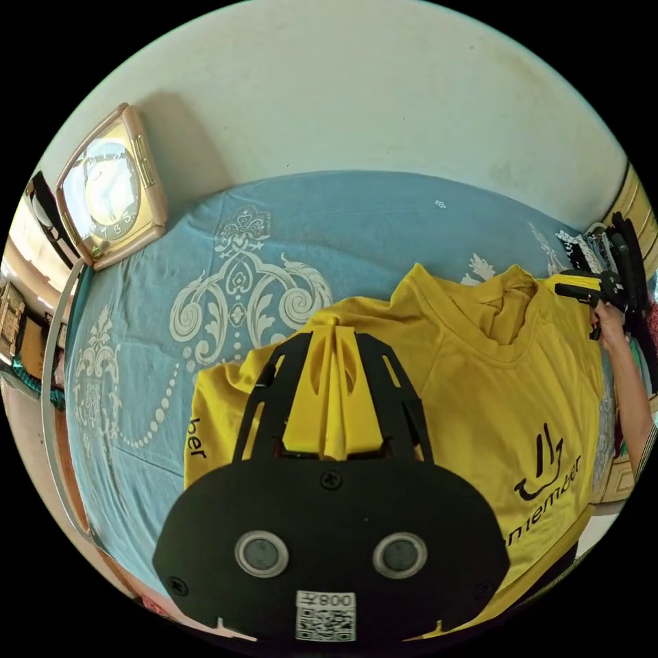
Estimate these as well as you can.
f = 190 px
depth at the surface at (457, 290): 29 centimetres.
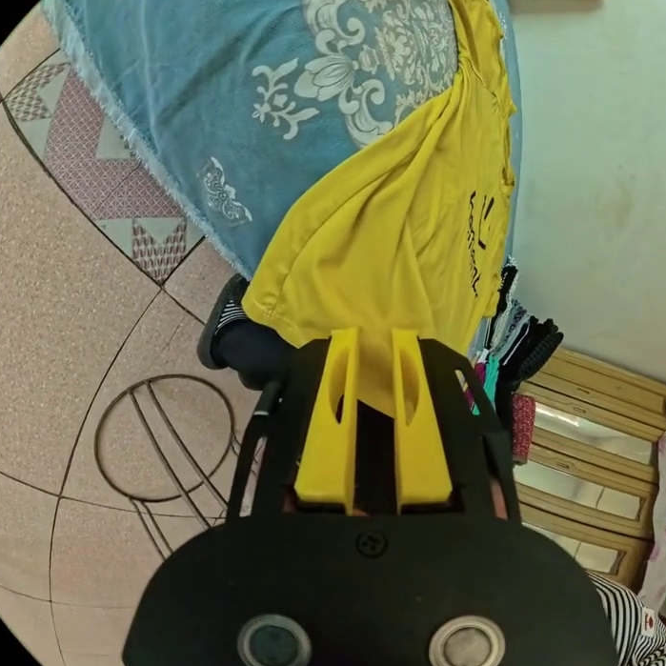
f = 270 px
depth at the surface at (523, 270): 153 centimetres.
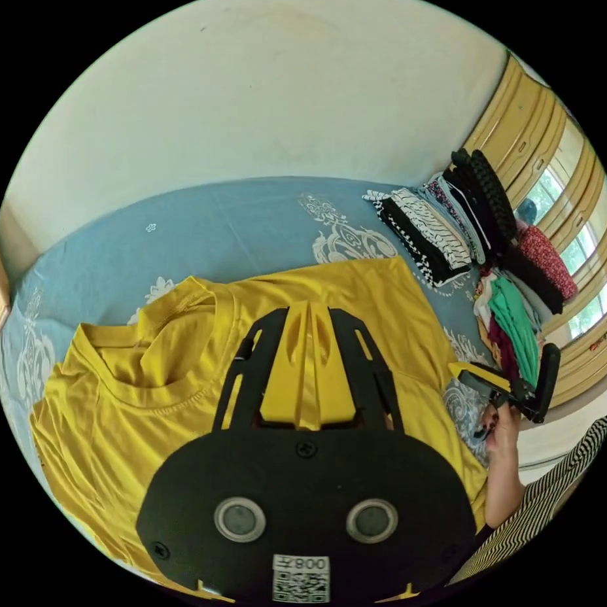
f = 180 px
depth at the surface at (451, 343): 45 centimetres.
